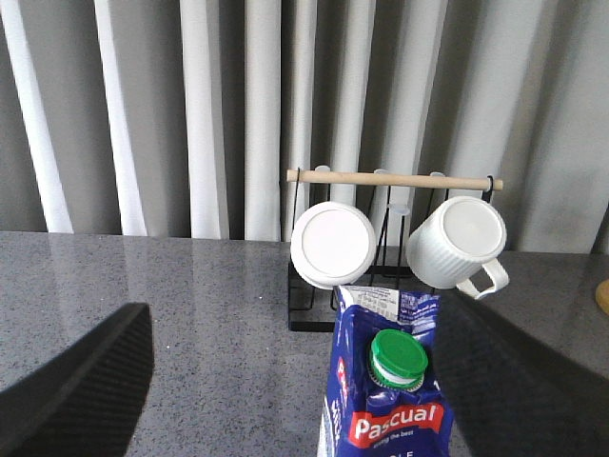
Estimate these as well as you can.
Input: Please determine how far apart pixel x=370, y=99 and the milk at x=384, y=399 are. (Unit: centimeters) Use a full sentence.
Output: The Euclidean distance from pixel x=370, y=99 to the milk at x=384, y=399 measures 49.7cm.
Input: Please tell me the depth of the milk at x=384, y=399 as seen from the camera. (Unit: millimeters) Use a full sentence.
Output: In this image, the depth of the milk at x=384, y=399 is roughly 244mm.
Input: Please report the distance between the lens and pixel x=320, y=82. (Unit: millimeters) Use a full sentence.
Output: From the lens, pixel x=320, y=82 is about 633mm away.
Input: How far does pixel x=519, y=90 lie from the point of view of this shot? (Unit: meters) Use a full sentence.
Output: The depth of pixel x=519, y=90 is 0.609m.
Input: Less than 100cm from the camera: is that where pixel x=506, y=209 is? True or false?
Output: True.
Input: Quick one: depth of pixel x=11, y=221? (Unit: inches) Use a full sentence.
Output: In camera coordinates, pixel x=11, y=221 has a depth of 29.7in.
